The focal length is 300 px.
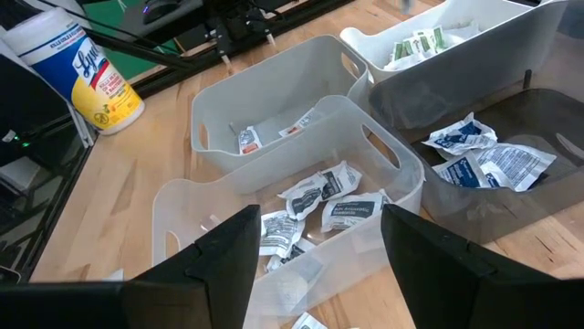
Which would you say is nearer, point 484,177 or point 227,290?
point 227,290

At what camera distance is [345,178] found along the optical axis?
29.5cm

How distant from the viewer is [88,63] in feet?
1.682

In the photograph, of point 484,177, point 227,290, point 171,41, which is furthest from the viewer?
point 171,41

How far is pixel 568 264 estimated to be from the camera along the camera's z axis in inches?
7.55

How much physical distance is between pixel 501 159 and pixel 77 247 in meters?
0.491

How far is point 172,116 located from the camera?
55.5cm

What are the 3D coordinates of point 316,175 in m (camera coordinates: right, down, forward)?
(0.019, 0.012, 0.313)

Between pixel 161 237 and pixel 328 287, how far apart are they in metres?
0.137

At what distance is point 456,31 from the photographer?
1.273ft

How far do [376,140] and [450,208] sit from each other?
3.25 inches

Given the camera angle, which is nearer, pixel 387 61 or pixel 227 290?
pixel 227 290

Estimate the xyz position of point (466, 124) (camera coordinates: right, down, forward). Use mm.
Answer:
(164, -39, 287)

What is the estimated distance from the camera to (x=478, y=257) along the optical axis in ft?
0.216

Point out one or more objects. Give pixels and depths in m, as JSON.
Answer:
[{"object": "dark bin", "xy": [511, 119], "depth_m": 0.285}]

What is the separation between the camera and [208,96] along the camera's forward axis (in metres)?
0.374

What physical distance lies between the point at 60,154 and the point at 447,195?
718 mm

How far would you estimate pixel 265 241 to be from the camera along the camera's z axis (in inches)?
10.42
